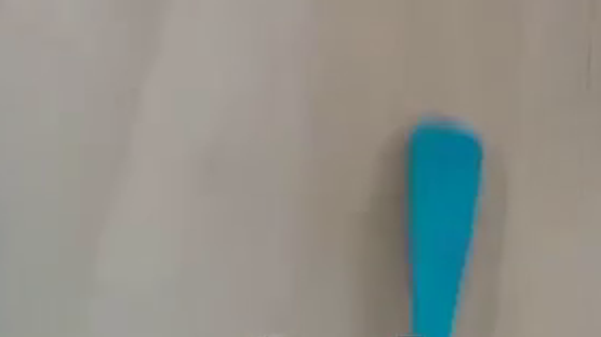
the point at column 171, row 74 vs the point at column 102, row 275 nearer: The point at column 102, row 275.
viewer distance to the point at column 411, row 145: 17.6 cm.
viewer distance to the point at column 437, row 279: 16.1 cm.
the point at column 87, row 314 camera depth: 15.4 cm.
